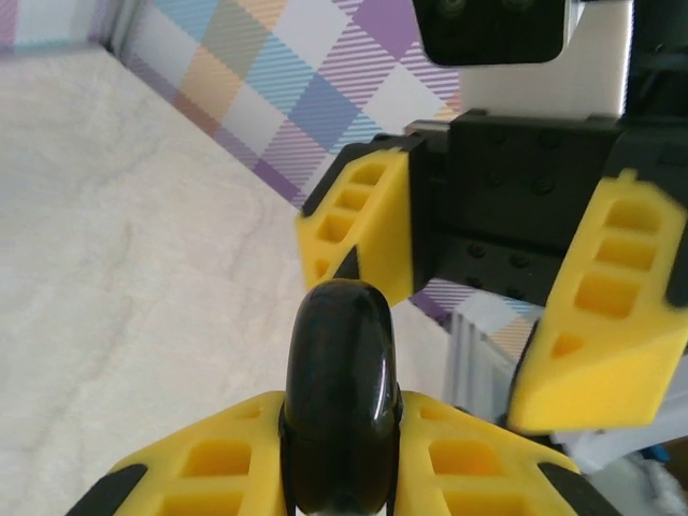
Please identify which of the glossy black case at (342, 355) and the point at (182, 17) is nearest the camera.
the glossy black case at (342, 355)
Please identify which of the point at (432, 300) and the point at (71, 411) is nearest the camera.
the point at (71, 411)
Please identify which of the point at (294, 362) and the point at (423, 354) is nearest the camera.
the point at (294, 362)
Please identify which of the point at (463, 334) and the point at (79, 241) is nearest the camera.
the point at (79, 241)
How far would I have to move to get from the glossy black case at (342, 355) to the point at (463, 334) in a straight line?
0.716 meters
